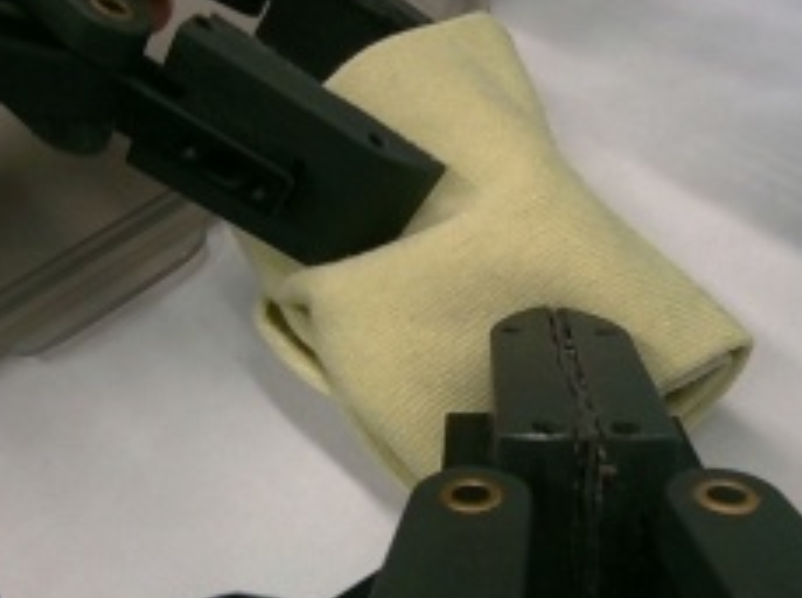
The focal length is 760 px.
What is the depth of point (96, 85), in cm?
9.6
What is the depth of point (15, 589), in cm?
11.8
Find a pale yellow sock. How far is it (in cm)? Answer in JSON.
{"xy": [513, 246], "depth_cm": 9.9}
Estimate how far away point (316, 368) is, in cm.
12.5
